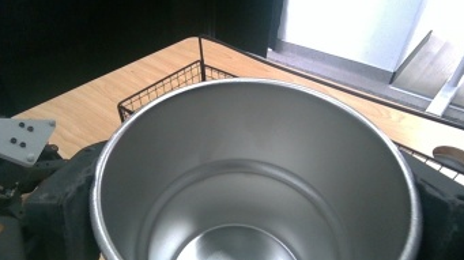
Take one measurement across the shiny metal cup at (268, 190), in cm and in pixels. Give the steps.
Real span: about 7.6 cm
Edges: (93, 189), (414, 191)
Span in pixels = sqrt((414 - 93)^2 + (191 - 189)^2) = 321 px
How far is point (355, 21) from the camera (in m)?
1.710
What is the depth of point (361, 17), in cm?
168.0
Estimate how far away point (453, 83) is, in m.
1.567
